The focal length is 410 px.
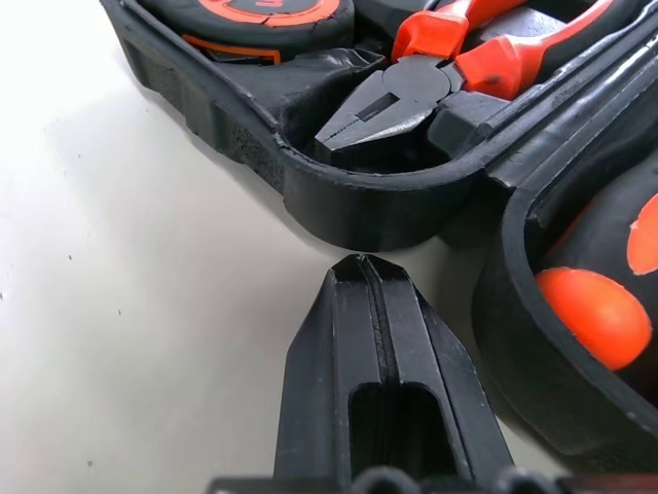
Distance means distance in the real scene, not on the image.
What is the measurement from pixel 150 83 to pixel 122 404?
96 millimetres

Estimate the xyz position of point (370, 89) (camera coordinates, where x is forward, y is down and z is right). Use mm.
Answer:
(100, -39, 10)

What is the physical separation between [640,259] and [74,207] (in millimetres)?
130

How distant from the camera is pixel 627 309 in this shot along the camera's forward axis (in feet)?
0.227

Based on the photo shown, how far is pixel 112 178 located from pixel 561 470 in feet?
0.426

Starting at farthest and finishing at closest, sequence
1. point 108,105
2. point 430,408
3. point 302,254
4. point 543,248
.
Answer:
point 108,105, point 302,254, point 543,248, point 430,408

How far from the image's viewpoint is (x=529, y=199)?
77 mm

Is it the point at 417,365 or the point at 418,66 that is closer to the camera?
the point at 417,365

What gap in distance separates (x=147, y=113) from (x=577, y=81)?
125mm

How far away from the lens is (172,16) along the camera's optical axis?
0.370 ft

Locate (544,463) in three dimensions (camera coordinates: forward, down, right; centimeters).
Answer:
(8.0, 4.3, 4.3)

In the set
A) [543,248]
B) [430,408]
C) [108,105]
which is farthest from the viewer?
[108,105]

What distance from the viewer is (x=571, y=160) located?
0.083 meters

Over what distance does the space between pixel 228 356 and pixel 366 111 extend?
0.063 m

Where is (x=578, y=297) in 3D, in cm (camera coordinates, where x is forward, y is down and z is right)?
(7.2, 0.9, 4.4)

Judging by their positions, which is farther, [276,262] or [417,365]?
[276,262]

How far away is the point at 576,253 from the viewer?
0.077m

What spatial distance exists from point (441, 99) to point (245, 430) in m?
0.085

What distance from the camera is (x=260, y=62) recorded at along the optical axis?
111mm

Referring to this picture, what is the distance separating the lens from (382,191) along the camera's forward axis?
0.246 ft

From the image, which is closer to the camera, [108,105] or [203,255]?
[203,255]

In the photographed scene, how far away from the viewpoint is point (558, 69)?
3.93 inches

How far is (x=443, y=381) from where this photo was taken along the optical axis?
61mm
